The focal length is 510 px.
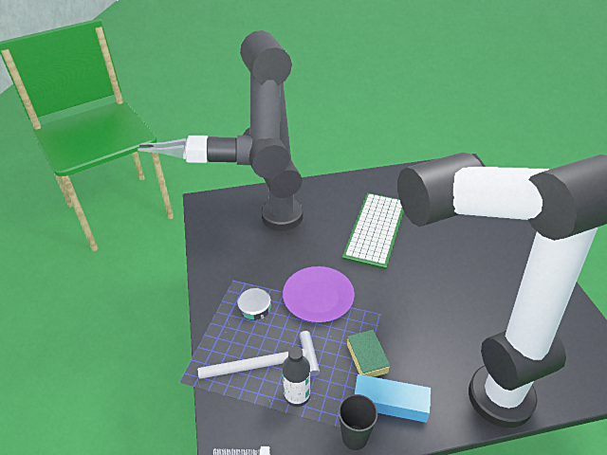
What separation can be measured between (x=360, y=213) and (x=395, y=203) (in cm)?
12.4

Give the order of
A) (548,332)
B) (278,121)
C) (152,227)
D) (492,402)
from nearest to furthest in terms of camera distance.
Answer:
(548,332)
(492,402)
(278,121)
(152,227)

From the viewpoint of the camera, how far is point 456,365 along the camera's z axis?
120.9 cm

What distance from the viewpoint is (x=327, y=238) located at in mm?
1527

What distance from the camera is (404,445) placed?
1073mm

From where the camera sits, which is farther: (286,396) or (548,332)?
(286,396)

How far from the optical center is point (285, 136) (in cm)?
136.3

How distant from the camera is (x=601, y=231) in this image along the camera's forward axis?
2.415m

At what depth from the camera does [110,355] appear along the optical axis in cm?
195.3

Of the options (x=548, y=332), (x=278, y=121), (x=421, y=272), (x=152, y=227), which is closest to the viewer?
(x=548, y=332)

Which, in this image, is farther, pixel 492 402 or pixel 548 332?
pixel 492 402

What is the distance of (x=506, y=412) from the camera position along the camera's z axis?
1086 mm

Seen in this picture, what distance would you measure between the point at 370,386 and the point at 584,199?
0.613m

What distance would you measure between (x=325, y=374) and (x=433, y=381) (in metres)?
0.250

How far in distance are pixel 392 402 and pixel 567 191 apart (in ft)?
1.956

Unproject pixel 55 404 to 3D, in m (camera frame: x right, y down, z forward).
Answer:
(-0.880, 0.628, 1.811)

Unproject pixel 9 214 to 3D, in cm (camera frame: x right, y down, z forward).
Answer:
(-147.0, -6.4, 255.6)

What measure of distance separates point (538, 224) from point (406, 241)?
0.719 m

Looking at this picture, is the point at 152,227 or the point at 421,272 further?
the point at 152,227

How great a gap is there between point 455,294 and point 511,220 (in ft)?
1.224

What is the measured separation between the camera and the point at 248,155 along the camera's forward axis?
1.263m

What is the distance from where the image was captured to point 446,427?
3.611 ft

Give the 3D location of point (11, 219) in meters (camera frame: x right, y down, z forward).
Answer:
(-1.446, -0.040, 2.530)
